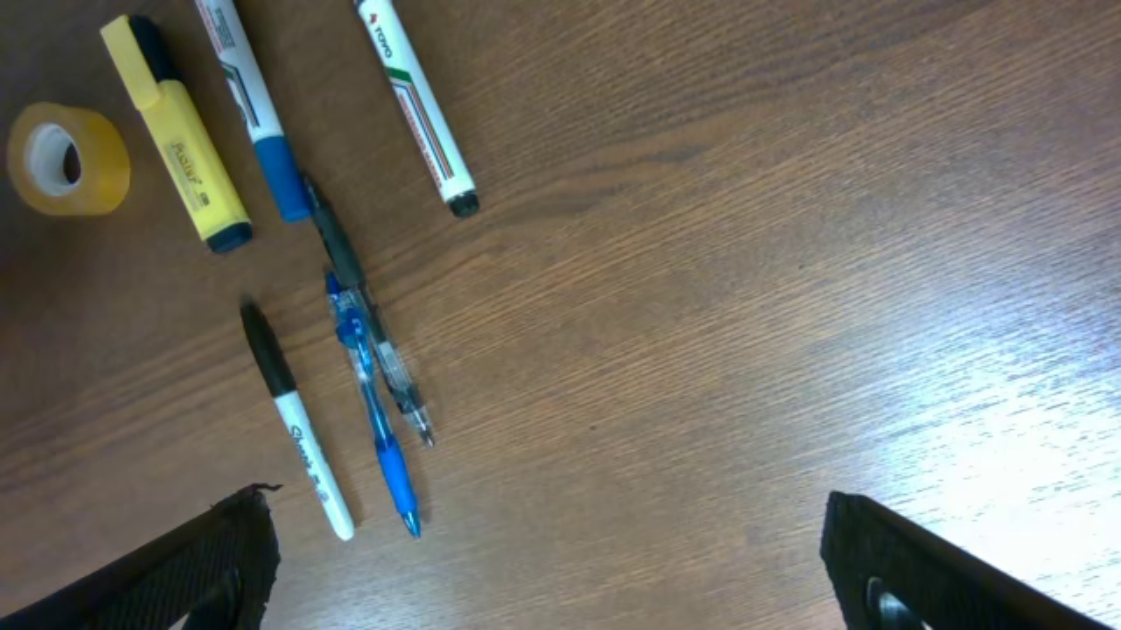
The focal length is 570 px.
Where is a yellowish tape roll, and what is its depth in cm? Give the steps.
Pixel: (67, 158)
Edge pixels: (68, 107), (68, 214)
Size in pixels = 214 - 107 = 107 px
Physical size ≈ 5.4 cm
Depth = focal length * physical size / size in pixels = 570 * 5.4 / 107 = 28.8 cm
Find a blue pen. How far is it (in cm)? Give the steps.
Pixel: (352, 329)
Edge pixels: (337, 280), (414, 536)
Size in pixels = sqrt((414 - 337)^2 + (536 - 280)^2) = 267 px
Physical size ≈ 14.0 cm
Depth = focal length * physical size / size in pixels = 570 * 14.0 / 267 = 29.9 cm
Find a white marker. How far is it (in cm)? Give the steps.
Pixel: (258, 331)
Edge pixels: (244, 301), (350, 538)
Size in pixels = sqrt((350 - 244)^2 + (538 - 301)^2) = 260 px
Physical size ≈ 13.9 cm
Depth = focal length * physical size / size in pixels = 570 * 13.9 / 260 = 30.5 cm
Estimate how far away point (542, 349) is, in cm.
27.6
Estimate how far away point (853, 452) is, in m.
0.258
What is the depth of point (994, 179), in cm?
22.8
